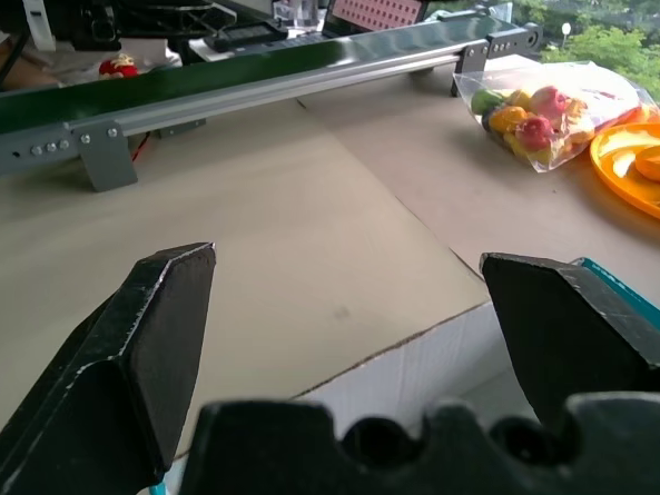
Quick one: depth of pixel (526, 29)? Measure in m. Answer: Close to 0.590 meters.
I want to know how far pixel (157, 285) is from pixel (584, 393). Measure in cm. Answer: Roughly 6.9 centimeters in a straight line.
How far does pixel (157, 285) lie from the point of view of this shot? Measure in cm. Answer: I'd estimate 7.0 centimeters.
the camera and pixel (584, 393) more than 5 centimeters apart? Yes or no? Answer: Yes
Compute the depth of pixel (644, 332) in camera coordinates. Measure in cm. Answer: 6.4 centimeters from the camera.
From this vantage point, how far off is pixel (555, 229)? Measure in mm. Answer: It's roughly 382 millimeters from the lens.
